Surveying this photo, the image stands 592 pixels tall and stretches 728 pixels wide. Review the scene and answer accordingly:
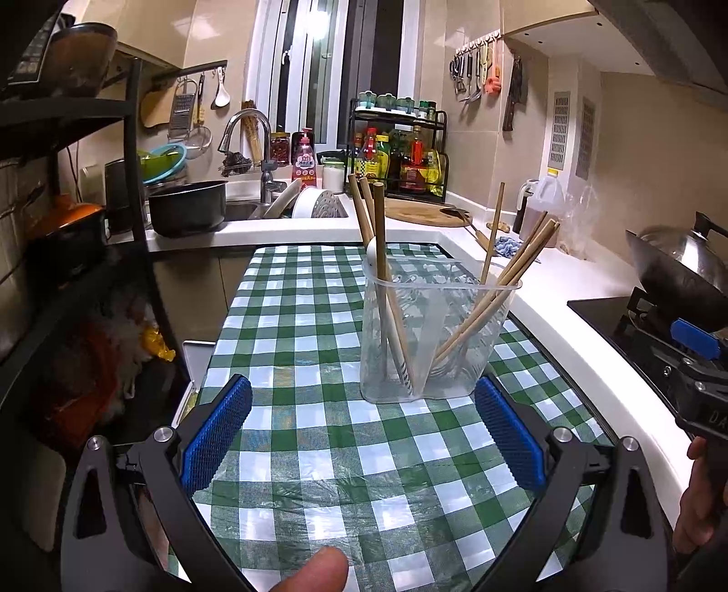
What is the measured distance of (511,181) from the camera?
0.80 metres

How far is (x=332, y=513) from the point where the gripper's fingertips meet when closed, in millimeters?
158

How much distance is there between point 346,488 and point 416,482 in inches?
2.47

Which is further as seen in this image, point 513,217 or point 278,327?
point 513,217

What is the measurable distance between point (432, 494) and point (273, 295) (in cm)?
39.9

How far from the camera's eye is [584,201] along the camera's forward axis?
59.1 cm

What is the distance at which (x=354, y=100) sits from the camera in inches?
36.58

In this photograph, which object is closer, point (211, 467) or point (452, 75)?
point (211, 467)

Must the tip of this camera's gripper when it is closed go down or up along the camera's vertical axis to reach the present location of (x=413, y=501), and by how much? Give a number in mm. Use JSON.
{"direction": "down", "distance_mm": 145}

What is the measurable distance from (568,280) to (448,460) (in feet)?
1.70

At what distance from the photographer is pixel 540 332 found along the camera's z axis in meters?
0.38

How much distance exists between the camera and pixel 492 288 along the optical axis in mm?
232

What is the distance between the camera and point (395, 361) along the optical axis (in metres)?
0.27

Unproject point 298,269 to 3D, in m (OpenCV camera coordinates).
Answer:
(-0.139, -0.055, 0.576)

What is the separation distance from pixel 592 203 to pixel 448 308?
73.5 centimetres

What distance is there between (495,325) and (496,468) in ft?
0.49

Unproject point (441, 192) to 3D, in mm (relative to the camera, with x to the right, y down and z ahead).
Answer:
(319, -430, 1083)

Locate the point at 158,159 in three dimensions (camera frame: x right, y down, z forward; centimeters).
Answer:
(-76.3, -50.6, 73.3)

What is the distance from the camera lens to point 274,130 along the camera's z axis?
43.14 inches

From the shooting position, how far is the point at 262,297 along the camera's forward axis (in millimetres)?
470

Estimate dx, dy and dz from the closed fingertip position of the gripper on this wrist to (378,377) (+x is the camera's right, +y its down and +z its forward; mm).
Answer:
(15, 49, 150)

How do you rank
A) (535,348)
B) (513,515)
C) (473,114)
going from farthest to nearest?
(473,114)
(535,348)
(513,515)

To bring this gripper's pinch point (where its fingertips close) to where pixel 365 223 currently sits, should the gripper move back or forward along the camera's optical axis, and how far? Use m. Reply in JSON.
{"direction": "forward", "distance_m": 0.098}

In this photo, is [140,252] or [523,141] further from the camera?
[523,141]

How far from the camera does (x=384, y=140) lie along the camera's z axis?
3.314 ft

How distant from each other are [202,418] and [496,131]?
985mm

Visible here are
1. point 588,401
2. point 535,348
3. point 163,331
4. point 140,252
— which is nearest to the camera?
point 588,401
